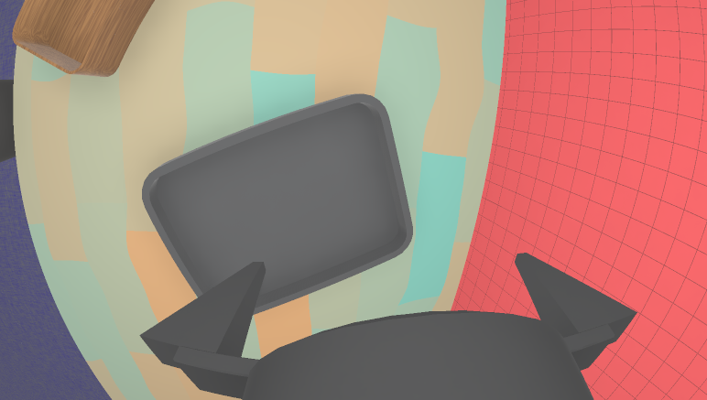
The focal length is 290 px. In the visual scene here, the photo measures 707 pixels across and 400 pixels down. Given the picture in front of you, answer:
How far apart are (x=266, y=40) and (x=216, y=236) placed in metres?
0.17

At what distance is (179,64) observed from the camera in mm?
182

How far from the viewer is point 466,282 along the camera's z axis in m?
0.75

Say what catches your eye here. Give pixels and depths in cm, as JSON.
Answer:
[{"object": "tray", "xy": [286, 200], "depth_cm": 24.4}, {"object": "bin", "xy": [109, 32], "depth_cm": 12.4}]

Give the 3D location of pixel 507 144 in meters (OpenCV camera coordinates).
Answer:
(0.358, -0.129, 0.601)

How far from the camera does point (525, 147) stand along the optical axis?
21.70 inches

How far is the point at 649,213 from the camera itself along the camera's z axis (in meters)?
0.29

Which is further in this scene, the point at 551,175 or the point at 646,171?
the point at 551,175

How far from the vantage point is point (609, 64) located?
0.33 metres

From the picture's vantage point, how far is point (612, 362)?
0.31m

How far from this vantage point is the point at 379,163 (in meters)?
0.26

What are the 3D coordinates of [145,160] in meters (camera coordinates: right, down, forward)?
(-0.173, -0.032, 0.197)

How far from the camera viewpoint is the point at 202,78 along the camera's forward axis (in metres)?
0.19

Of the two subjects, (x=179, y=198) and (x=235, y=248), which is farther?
(x=235, y=248)

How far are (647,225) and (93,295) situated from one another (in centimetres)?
74.8

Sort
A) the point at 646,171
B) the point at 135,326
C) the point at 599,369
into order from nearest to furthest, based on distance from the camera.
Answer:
1. the point at 135,326
2. the point at 646,171
3. the point at 599,369

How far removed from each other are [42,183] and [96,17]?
0.16 m

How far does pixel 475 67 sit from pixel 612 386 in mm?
593
